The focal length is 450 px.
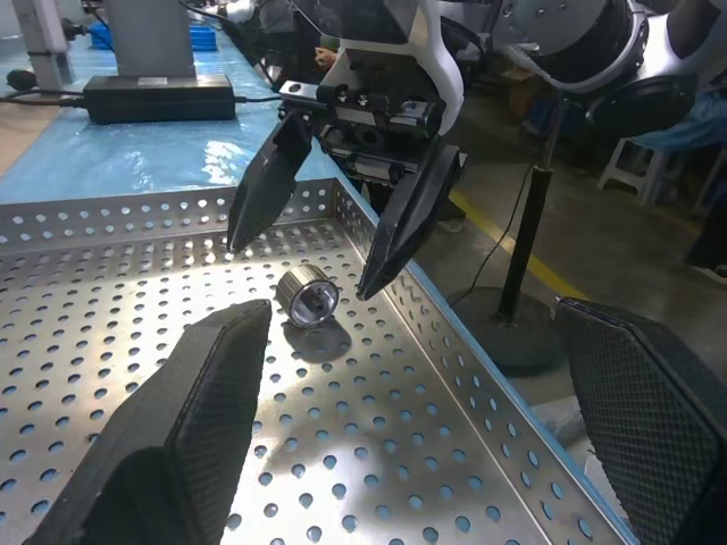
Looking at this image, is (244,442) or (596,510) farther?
(596,510)

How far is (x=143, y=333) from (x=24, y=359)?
6.2 cm

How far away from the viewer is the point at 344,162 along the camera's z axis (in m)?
0.23

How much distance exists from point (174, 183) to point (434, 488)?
39.2cm

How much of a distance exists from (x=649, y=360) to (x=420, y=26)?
0.15 meters

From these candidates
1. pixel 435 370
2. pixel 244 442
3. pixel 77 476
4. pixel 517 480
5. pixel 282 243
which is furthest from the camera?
pixel 282 243

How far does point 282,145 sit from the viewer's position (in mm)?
221

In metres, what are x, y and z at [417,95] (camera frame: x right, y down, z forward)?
(0.025, -0.082, 0.200)

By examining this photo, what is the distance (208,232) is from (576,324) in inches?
13.03

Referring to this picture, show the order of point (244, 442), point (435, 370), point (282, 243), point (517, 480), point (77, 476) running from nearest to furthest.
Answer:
point (77, 476) → point (244, 442) → point (517, 480) → point (435, 370) → point (282, 243)

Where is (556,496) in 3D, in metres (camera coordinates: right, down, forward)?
(0.078, 0.088, 0.175)

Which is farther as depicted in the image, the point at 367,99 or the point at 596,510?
the point at 367,99

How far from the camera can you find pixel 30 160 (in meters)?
0.49

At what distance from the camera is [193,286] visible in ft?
1.02

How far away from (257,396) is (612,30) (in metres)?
0.29

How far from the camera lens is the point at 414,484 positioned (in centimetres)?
19.1

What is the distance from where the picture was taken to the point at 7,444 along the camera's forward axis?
202mm

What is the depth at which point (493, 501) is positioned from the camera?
0.612 ft

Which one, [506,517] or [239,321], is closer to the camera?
[239,321]

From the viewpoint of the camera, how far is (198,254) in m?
0.34

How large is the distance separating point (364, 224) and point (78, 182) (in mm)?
311

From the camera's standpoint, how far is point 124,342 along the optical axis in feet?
0.86

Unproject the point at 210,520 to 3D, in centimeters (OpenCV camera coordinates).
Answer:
(-2.3, 3.8, 6.8)
